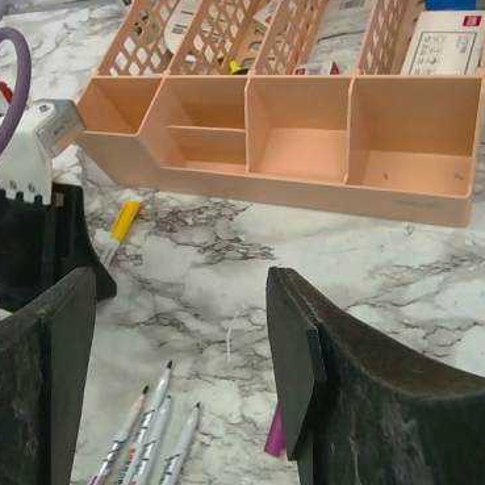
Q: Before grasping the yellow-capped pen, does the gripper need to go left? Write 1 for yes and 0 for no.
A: 1
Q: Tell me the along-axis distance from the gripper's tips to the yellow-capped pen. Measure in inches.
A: 9.2
